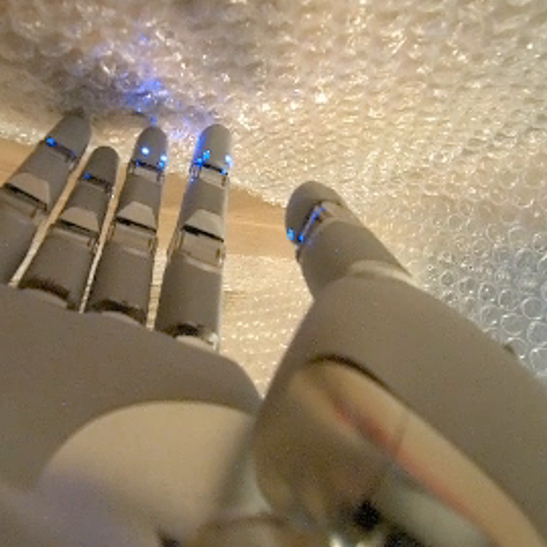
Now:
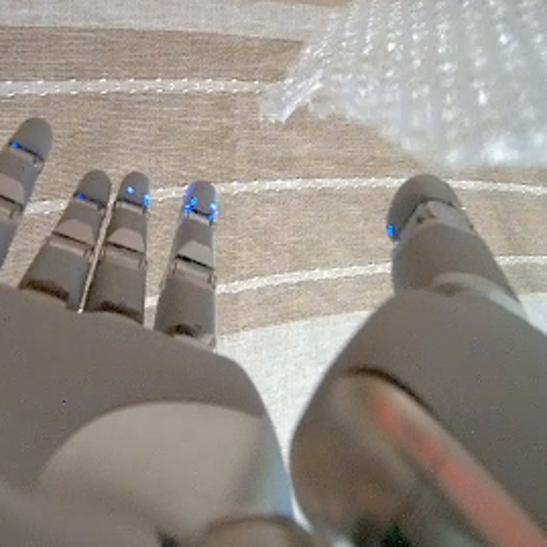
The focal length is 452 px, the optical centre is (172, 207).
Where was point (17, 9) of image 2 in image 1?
out of view
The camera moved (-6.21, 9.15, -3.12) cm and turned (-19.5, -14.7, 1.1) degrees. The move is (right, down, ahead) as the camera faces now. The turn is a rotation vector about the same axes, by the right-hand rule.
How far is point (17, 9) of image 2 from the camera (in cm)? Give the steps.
Match in image 1: out of view, so can't triangulate
Estimated depth ≈ 43.0 cm
